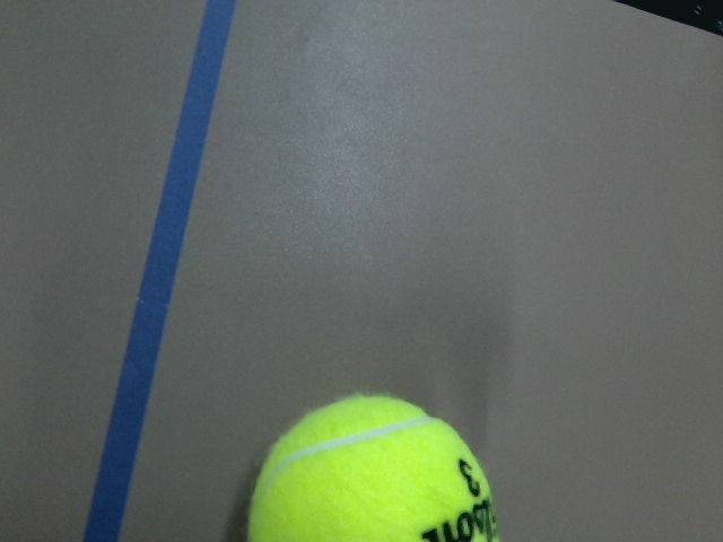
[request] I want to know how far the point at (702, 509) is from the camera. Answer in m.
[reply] 0.216 m
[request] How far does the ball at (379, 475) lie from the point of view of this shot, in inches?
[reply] 5.1 in
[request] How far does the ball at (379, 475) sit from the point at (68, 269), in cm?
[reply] 12.4 cm
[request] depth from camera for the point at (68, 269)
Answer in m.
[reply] 0.175 m
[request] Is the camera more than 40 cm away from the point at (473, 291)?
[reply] no
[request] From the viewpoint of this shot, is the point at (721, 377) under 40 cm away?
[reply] yes
